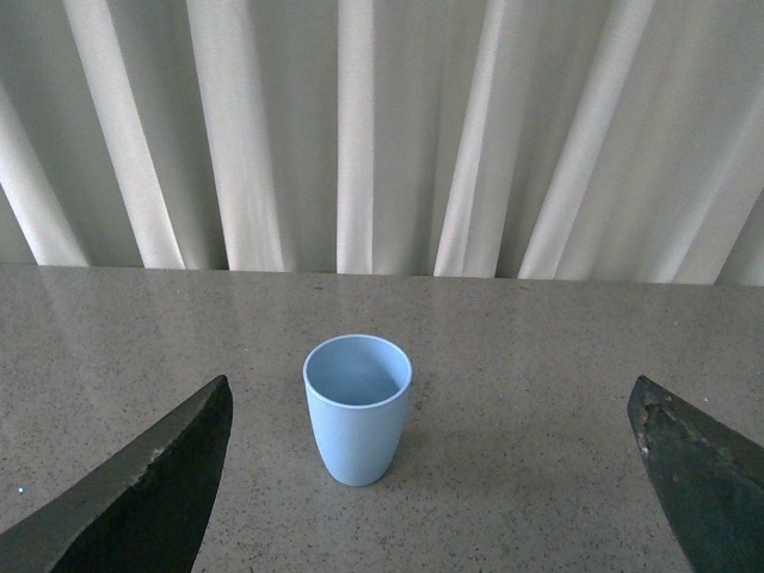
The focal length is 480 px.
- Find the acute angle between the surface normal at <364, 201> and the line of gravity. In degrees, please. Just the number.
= 83
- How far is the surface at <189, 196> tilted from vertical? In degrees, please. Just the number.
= 1
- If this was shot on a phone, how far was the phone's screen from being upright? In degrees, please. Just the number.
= 31
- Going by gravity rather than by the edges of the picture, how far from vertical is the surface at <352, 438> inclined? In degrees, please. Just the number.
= 8
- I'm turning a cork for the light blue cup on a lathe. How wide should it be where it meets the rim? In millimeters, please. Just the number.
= 75
